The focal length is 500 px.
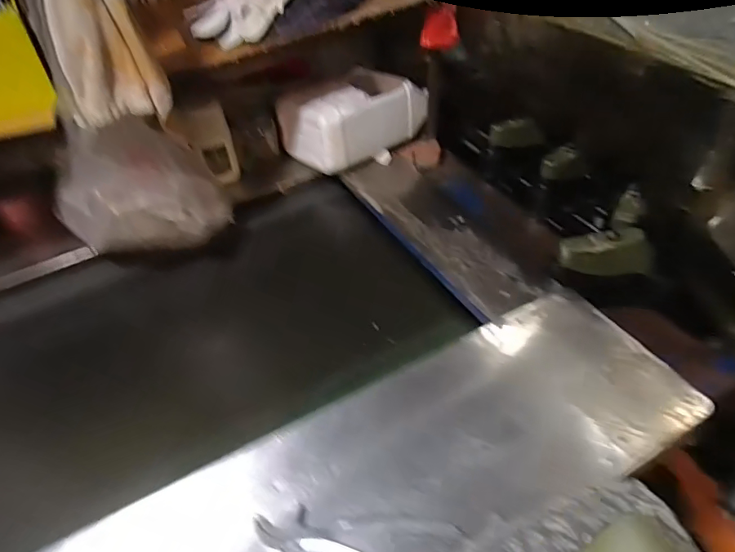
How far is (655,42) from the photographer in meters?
0.57

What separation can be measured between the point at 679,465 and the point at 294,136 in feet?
3.10

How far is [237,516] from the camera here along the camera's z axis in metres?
0.51

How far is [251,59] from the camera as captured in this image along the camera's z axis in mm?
753

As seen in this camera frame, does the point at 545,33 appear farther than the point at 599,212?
No

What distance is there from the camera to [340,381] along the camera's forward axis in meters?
0.66

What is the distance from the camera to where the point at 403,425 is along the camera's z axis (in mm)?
550

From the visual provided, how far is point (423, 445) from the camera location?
0.54m

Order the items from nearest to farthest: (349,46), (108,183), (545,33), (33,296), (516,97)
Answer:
(108,183)
(545,33)
(33,296)
(516,97)
(349,46)

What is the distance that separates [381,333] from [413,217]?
0.810ft

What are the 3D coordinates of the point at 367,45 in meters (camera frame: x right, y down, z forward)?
(0.000, -0.506, 1.090)

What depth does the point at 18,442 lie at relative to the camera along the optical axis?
1.11 meters

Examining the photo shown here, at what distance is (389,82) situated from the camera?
1110 millimetres

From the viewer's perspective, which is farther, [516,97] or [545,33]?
[516,97]

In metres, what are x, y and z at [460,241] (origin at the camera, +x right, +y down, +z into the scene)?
(0.149, -0.056, 0.805)

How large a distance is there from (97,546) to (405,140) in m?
0.84

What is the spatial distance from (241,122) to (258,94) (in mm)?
64

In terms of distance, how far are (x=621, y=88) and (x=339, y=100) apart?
1.519ft

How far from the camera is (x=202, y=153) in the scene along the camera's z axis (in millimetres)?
913

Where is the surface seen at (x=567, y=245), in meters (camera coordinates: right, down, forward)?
(0.288, -0.045, 0.725)

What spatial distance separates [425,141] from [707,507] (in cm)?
84.4

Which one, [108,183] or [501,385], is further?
[108,183]

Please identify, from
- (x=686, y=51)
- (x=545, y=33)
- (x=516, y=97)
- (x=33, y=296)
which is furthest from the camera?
(x=516, y=97)
